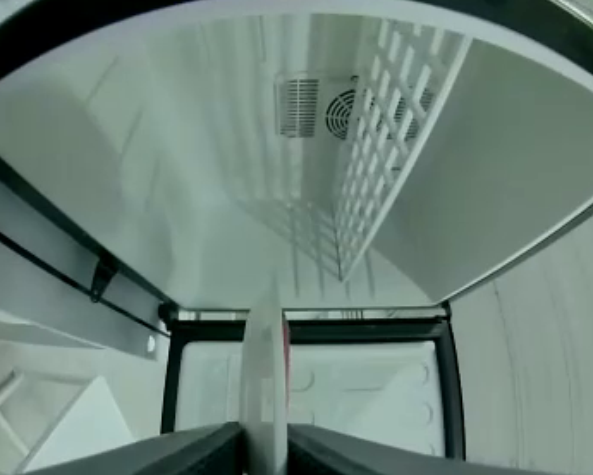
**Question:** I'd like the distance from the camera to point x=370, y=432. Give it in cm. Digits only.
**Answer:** 29

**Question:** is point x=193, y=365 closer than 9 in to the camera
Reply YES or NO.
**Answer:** NO

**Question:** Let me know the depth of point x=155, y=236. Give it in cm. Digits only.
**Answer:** 30

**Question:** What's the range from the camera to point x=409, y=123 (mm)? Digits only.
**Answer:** 196

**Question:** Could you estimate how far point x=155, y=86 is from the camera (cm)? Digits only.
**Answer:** 27

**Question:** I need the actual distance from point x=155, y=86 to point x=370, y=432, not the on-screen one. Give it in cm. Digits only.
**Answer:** 52

